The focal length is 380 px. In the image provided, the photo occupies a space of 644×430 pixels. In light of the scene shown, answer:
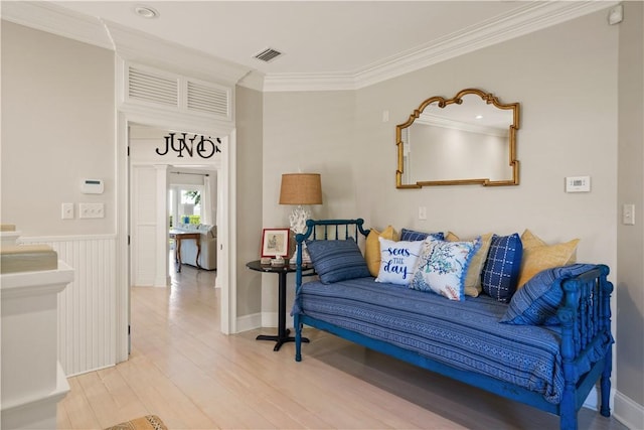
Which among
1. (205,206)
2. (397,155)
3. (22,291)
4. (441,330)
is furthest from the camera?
(205,206)

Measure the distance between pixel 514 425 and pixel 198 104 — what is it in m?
3.36

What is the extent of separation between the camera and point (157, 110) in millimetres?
3170

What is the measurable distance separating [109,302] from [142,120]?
4.80 ft

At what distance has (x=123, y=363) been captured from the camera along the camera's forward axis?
9.77 feet

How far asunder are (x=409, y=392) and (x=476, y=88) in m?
2.29

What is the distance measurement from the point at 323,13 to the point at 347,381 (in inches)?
102

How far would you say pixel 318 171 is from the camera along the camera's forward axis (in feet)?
12.9

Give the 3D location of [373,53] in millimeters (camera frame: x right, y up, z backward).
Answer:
(452, 1405, -3316)

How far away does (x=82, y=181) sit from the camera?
2.80 m

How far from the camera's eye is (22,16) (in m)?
2.53

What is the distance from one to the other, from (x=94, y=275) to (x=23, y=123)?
1151mm

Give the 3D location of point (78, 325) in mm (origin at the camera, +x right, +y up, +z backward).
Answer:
(-1776, -809, -2777)

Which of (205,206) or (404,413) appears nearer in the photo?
(404,413)

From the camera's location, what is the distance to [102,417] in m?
2.22

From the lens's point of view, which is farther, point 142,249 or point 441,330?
point 142,249

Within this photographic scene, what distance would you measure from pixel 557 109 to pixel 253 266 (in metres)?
2.65

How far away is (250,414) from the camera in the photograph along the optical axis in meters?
2.28

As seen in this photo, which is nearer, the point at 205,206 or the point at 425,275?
the point at 425,275

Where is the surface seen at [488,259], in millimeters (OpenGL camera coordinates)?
(1120, -298, -2555)

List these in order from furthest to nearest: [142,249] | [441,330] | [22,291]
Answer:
[142,249] > [441,330] > [22,291]

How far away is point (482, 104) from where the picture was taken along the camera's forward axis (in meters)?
2.91

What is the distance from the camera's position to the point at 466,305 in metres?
2.27
